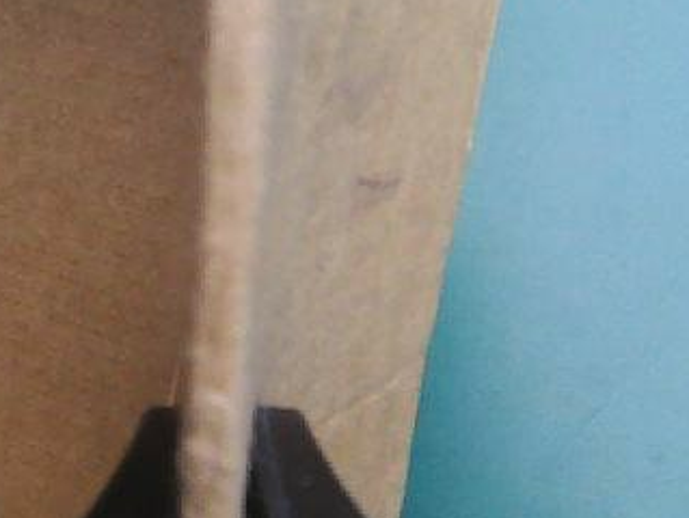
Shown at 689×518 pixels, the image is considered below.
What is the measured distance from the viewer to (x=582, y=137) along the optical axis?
36.7 cm

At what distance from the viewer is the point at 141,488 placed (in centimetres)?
9.7

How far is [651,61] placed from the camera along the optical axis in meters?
0.370

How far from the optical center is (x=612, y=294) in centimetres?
35.7

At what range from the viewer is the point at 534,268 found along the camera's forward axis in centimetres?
36.1

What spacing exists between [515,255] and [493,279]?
0.035 ft

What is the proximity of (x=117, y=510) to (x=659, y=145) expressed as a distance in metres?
0.303

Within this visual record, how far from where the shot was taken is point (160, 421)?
4.45 inches

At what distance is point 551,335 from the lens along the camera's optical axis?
356 mm

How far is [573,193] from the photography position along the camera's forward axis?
36.4 centimetres

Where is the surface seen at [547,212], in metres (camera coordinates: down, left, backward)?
(-0.016, -0.066, -0.364)

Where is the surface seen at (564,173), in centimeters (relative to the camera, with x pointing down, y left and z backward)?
(-2.9, -7.2, -36.5)

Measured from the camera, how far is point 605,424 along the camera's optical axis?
1.146 feet

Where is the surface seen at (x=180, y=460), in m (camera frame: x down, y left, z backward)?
(0.020, 0.016, -0.103)

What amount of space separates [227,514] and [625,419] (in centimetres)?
26.8
